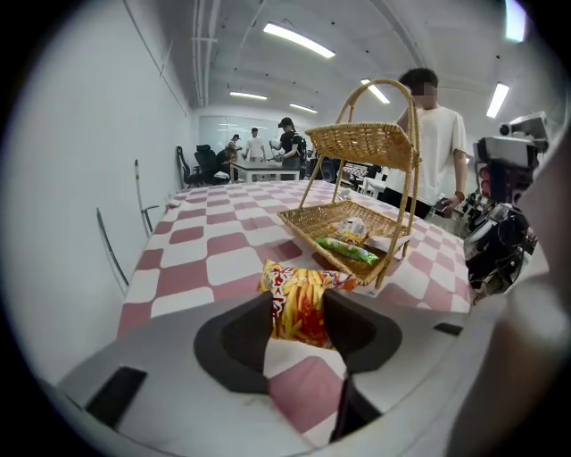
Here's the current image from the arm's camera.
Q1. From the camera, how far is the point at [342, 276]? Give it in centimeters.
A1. 10.7 cm

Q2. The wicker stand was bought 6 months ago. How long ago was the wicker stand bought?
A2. It was bought 6 months ago.

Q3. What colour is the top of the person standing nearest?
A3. It is white.

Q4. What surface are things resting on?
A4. A checkered tabletop

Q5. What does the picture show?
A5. A dark-jawed gripper is at a shiny snack packet on a checkered table, with a two-tier wicker basket stand and several people behind it.

